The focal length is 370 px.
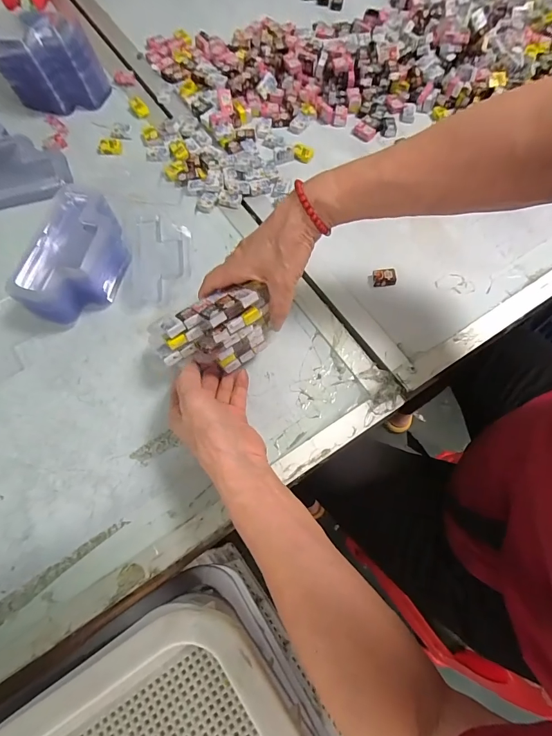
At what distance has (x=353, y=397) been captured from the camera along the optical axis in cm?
37.1

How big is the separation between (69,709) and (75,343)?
1.077ft

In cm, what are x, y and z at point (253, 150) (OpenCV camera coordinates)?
(-2.4, -27.2, 52.4)

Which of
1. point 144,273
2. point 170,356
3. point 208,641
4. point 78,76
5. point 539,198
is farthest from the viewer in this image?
point 78,76

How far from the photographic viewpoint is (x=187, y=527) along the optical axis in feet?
1.080

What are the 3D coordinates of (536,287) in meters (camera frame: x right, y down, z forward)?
(0.302, -0.088, 0.417)

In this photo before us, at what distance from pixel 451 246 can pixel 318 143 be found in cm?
23.2

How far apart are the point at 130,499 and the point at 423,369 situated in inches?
12.53

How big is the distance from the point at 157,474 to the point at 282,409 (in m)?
0.136

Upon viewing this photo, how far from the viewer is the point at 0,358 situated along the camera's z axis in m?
0.422

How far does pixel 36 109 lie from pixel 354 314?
0.545 m

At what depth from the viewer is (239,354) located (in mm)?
367

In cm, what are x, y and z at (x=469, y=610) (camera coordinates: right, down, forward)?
(20.4, 25.5, 33.7)

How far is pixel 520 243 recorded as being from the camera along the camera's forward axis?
0.447 meters

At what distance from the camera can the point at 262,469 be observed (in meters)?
0.279

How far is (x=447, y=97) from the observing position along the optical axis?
55.2 cm

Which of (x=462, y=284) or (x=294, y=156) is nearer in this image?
(x=462, y=284)

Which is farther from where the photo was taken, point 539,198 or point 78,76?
point 78,76

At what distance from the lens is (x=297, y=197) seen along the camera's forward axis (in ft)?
1.017

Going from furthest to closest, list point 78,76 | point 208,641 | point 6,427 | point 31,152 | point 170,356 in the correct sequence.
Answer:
point 78,76 > point 31,152 > point 6,427 > point 170,356 > point 208,641

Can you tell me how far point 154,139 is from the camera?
0.547 metres

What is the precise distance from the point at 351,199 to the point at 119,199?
33.3 centimetres

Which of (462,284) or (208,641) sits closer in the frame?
(208,641)
